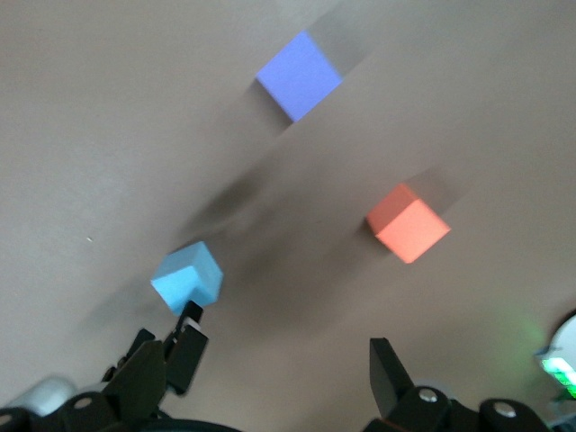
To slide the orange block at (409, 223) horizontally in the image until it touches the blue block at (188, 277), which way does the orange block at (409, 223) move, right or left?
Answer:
Left
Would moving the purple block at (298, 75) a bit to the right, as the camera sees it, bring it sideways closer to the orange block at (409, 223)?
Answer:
Yes
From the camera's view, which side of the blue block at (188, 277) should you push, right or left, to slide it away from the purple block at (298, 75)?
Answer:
Right
